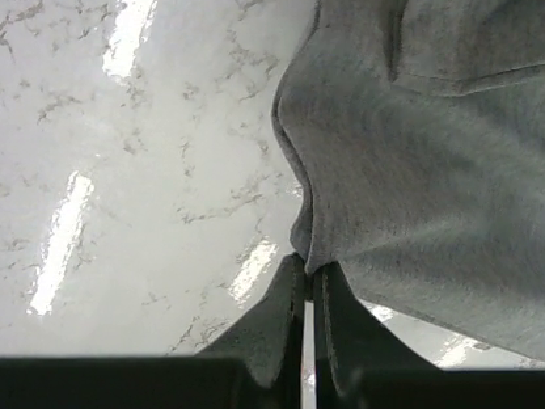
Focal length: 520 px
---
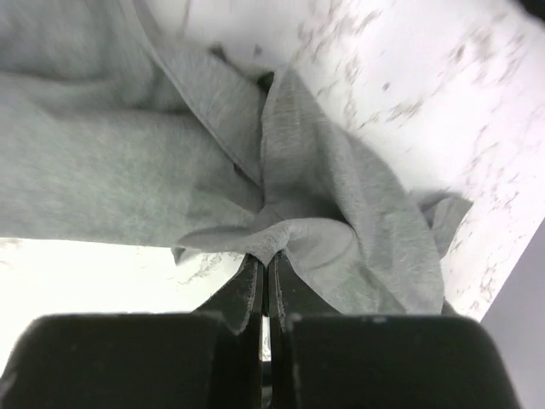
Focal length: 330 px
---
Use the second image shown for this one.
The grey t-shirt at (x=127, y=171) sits 22 centimeters from the camera.
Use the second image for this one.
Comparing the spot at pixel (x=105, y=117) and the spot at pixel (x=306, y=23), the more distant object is the spot at pixel (x=306, y=23).
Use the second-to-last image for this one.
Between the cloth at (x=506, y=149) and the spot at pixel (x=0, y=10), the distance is 18 centimeters.
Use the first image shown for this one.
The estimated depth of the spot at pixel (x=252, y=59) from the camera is 18 centimeters.
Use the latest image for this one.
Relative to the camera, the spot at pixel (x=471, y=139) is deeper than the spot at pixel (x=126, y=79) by 14 centimeters.
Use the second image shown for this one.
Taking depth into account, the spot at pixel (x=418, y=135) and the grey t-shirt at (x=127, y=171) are 26 centimeters apart.
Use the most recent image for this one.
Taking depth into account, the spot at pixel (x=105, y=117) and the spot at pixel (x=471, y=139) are 35 centimeters apart.
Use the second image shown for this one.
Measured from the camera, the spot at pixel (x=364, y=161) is 28 centimeters away.
